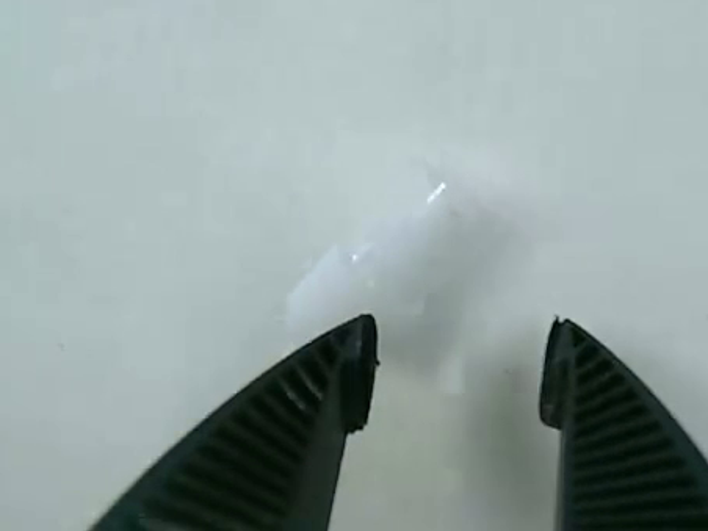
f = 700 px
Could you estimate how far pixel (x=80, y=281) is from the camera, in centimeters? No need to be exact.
21
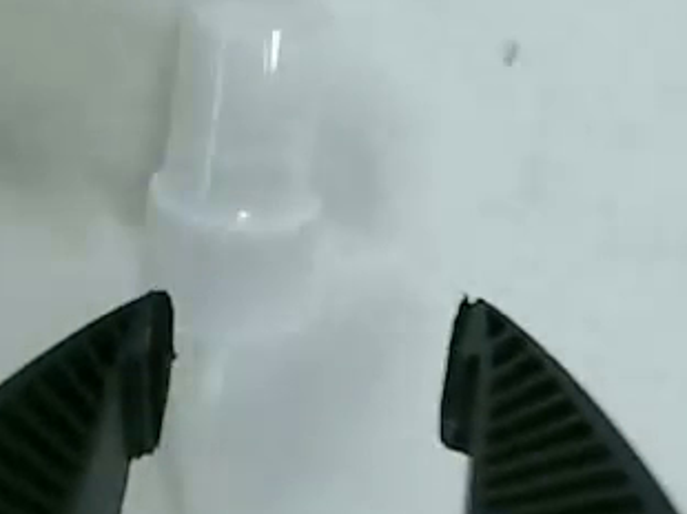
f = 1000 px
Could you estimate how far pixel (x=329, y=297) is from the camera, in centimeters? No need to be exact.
16
